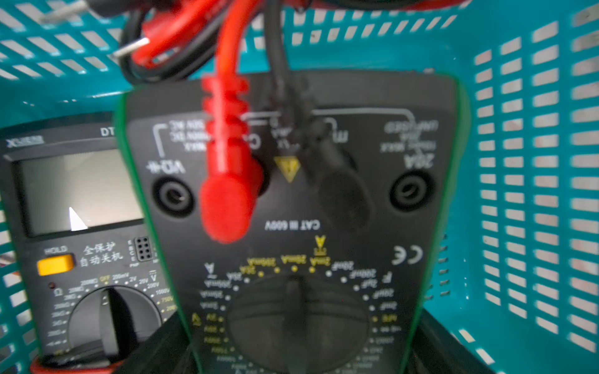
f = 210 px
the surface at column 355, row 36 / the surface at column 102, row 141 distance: 5.8 inches
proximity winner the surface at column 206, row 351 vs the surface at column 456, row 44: The surface at column 206, row 351
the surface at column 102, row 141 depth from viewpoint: 4.1 inches
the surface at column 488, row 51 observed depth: 5.2 inches
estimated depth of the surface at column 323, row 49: 5.1 inches
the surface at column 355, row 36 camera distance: 4.9 inches
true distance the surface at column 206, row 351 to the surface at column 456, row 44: 8.1 inches
